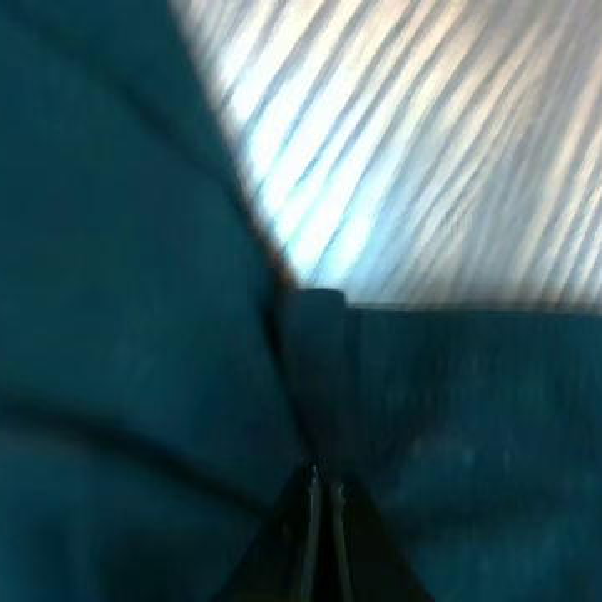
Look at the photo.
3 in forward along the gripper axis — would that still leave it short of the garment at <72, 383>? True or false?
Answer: false
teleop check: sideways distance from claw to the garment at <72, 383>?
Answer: Should be 6.0 cm to the left.
